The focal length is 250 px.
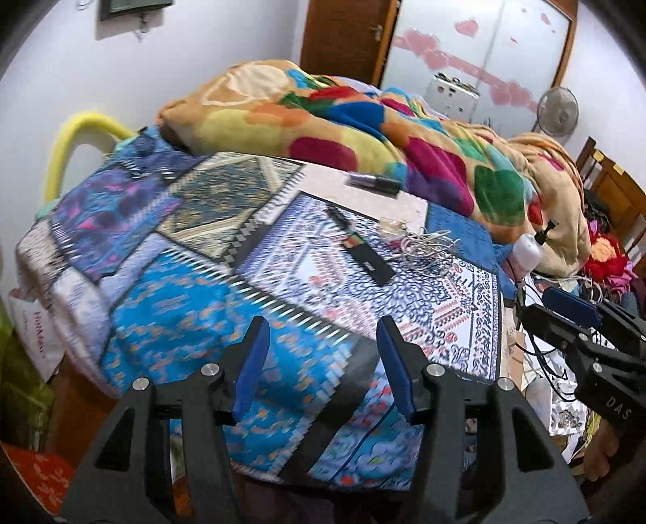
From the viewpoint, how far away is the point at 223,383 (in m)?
0.070

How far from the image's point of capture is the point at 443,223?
1.189 feet

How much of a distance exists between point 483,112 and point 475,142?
5.672 ft

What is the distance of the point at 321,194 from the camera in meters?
0.364

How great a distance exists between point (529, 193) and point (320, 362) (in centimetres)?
59.6

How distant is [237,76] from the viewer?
52.8 cm

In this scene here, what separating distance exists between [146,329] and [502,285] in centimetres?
48.8

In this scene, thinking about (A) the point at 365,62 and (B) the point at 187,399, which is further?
(A) the point at 365,62

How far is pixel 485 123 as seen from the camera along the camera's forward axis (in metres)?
1.551

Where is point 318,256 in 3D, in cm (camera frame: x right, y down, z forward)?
(-0.6, -0.5, 29.0)

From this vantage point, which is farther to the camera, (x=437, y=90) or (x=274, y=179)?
(x=437, y=90)

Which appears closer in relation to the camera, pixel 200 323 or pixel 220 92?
pixel 200 323

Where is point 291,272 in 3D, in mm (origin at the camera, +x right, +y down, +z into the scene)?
(-35, 13, 270)

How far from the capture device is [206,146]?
47.1cm

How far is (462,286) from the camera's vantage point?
0.948ft

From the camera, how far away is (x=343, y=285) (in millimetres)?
268

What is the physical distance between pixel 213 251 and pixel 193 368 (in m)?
0.137

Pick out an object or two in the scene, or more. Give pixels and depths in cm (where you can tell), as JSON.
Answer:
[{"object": "long black remote control", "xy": [363, 257], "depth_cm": 29.2}, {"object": "multicoloured fleece blanket", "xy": [363, 121], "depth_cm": 48.1}, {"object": "blue patchwork bedspread", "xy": [173, 306], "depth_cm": 22.2}, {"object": "crumpled clear plastic wrapper", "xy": [391, 229]}, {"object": "yellow curved tube", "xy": [68, 130]}, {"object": "small dark purple tube", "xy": [374, 181], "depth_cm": 37.4}]
